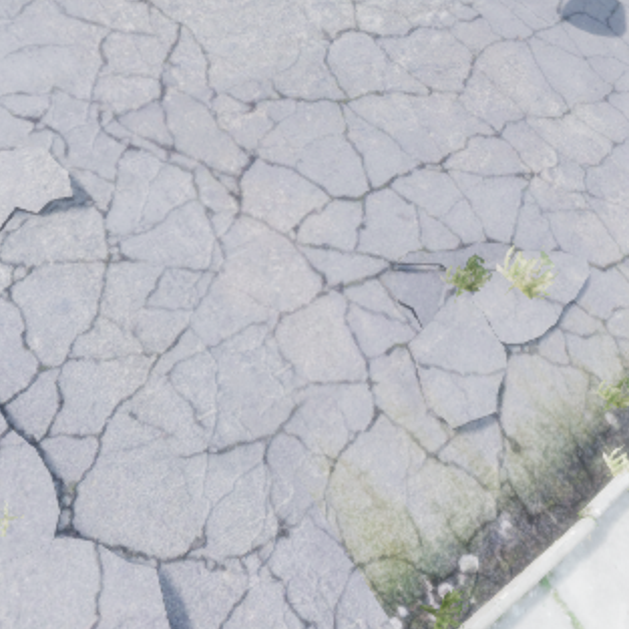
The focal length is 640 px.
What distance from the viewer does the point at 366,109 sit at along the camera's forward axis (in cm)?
582

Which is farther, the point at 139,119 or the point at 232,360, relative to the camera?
the point at 139,119

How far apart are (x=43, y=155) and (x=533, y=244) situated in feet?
13.3

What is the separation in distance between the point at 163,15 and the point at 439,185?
2.99 meters

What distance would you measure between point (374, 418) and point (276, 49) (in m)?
3.59

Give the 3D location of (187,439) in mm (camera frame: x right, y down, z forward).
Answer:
(-777, 762, 4338)

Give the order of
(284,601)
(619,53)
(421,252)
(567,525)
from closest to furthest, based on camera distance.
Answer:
(284,601)
(567,525)
(421,252)
(619,53)

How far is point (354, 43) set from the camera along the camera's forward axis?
617 cm

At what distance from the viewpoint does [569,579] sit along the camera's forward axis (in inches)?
173

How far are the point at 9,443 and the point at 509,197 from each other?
4303mm

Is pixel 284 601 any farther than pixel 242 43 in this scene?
No

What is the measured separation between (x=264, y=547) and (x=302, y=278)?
188 centimetres

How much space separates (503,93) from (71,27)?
4.11 meters

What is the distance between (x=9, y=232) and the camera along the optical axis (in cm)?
470

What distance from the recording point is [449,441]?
15.2 feet

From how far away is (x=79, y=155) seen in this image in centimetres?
505

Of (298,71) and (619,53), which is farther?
(619,53)

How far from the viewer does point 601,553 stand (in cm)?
450

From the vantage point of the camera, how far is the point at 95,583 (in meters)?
3.89

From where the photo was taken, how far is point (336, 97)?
5.81 meters

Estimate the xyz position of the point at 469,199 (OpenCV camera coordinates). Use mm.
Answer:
(1407, -1046, 5596)

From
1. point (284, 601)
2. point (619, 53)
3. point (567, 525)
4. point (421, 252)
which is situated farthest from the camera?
point (619, 53)

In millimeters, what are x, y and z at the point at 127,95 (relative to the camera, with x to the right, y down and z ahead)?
(-1532, -1846, 5374)
